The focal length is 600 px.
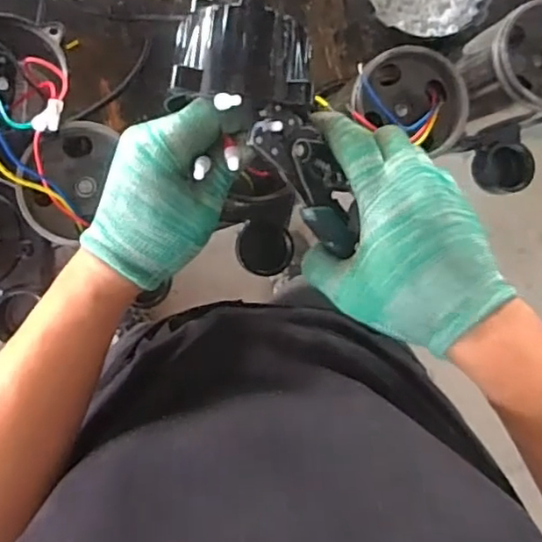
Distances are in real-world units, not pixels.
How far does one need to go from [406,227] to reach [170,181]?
14.5cm

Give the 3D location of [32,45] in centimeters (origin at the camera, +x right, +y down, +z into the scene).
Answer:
(-17.2, -16.4, 40.7)

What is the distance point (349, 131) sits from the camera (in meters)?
0.37

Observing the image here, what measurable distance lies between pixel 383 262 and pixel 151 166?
152 millimetres

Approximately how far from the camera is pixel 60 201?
42.6cm

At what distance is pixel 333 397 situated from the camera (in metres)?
0.37

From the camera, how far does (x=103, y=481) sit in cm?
32.9

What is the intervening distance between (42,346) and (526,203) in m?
1.42

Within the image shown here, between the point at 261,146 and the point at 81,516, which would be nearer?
the point at 81,516

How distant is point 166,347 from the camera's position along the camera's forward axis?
454mm

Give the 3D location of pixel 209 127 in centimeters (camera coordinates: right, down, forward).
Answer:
(-3.7, -8.7, 34.8)

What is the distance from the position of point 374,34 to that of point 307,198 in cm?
34.1

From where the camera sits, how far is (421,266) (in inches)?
14.39

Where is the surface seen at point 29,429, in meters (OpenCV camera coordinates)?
(-0.142, 0.090, 0.358)

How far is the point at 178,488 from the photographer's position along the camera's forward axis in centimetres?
31.4

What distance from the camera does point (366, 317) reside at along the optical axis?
37.9cm

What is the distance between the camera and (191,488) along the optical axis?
31.3 centimetres

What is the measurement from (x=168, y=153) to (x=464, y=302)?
0.639 ft

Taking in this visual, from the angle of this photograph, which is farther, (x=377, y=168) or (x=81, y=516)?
(x=377, y=168)

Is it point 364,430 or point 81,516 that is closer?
point 81,516

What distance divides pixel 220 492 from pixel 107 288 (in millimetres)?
136
